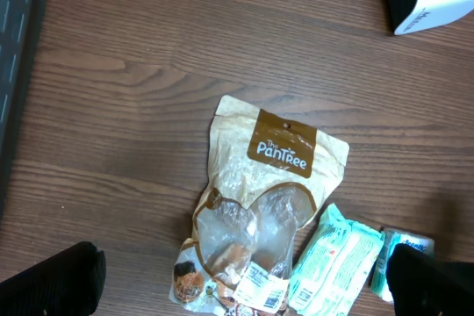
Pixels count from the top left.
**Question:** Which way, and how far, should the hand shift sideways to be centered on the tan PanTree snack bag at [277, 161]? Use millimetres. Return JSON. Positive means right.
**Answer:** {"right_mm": 40}

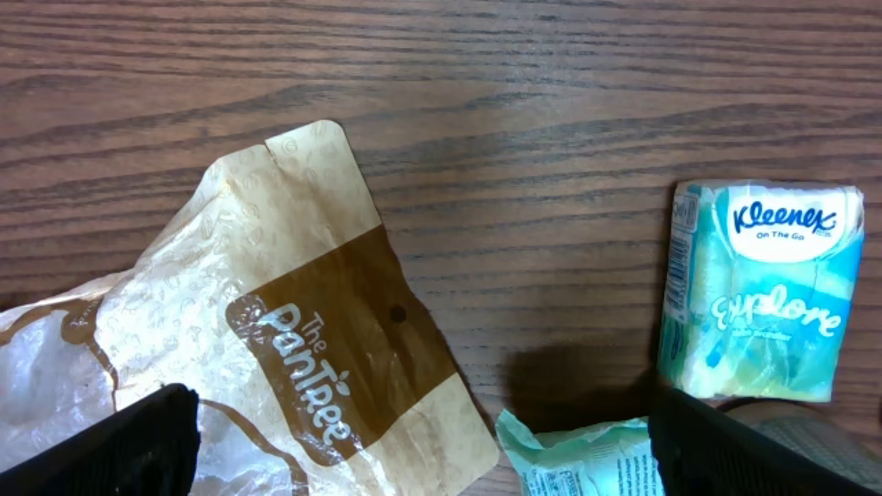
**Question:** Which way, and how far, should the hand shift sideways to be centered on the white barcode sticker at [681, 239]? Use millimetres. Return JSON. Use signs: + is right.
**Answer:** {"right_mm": 86}

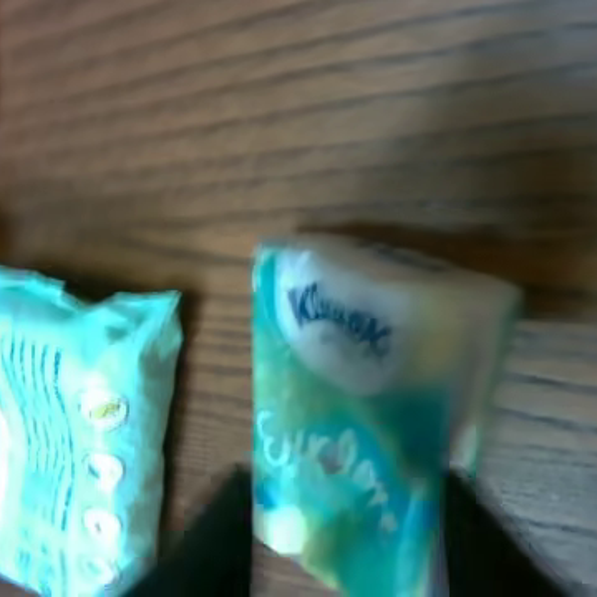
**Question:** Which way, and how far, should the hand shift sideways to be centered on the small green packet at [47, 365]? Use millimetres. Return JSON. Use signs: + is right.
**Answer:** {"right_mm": -75}

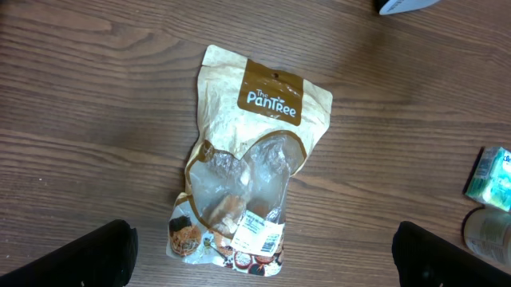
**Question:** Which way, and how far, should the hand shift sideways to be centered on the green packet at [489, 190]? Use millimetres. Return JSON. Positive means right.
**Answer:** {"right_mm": 309}

